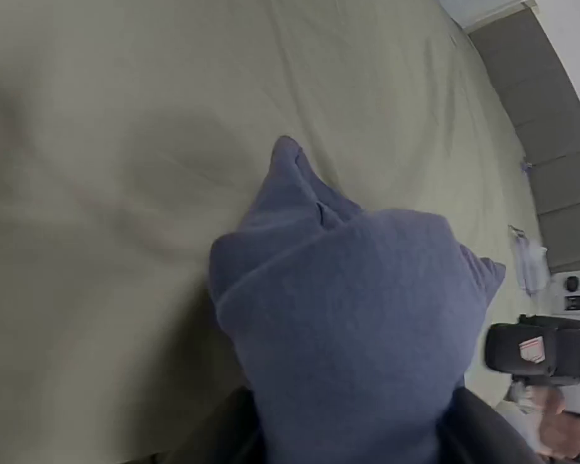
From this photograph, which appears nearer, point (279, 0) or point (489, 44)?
point (279, 0)

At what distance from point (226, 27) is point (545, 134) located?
1133 millimetres

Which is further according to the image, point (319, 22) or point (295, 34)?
point (319, 22)

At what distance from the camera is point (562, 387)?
9.04 inches

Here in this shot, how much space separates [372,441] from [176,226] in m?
0.102

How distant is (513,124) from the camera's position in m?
0.986

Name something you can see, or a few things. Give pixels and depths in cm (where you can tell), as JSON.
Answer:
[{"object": "shirt", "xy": [339, 300]}, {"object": "padded headboard", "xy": [569, 169], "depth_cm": 84.9}]

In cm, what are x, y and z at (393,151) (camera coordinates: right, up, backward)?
(9.0, 7.1, -29.8)

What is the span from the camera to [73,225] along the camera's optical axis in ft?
0.352

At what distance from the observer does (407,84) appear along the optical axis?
377 mm

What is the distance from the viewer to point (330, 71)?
254 mm

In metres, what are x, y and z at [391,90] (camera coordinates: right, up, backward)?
(0.101, 0.146, -0.335)

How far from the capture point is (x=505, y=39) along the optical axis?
102.4 centimetres

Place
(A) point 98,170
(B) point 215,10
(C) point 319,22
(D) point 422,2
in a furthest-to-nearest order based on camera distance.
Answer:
1. (D) point 422,2
2. (C) point 319,22
3. (B) point 215,10
4. (A) point 98,170

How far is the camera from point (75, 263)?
105 mm

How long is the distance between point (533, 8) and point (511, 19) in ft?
0.383

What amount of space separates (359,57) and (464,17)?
127.8 cm

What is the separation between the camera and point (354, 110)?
265 mm
